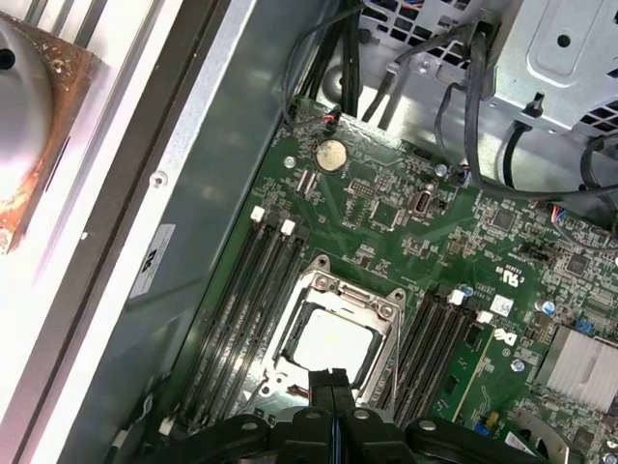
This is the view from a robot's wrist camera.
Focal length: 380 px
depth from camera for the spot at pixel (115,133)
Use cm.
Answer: Around 27.8 cm.
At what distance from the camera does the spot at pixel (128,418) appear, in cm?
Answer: Around 21.7 cm.
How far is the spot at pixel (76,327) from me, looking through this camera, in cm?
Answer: Around 10.6 cm.
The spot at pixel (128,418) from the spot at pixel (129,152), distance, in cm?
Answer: Around 17.8 cm.
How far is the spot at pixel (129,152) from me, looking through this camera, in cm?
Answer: Around 10.4 cm.
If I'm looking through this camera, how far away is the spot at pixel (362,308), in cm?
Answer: Around 24.8 cm.
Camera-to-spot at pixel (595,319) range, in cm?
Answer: Around 25.5 cm.
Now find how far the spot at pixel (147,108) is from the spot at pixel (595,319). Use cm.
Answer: Around 29.6 cm.
